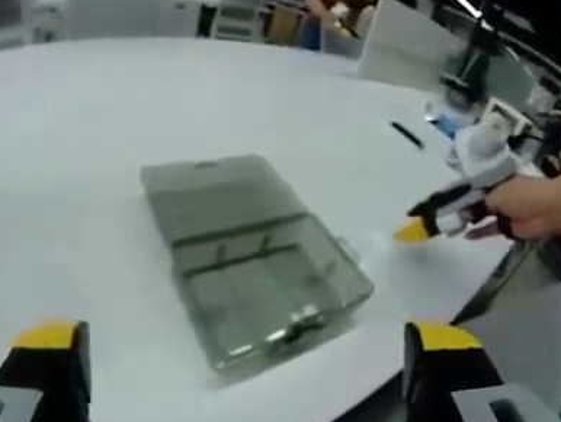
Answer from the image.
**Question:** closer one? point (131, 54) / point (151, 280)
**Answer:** Point (151, 280) is nearer.

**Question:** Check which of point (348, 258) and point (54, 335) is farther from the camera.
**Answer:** Point (348, 258), it's more distant.

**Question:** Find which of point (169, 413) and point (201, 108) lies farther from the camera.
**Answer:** Point (201, 108), by depth.

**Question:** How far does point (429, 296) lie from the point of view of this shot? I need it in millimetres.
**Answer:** It's 363 mm away.

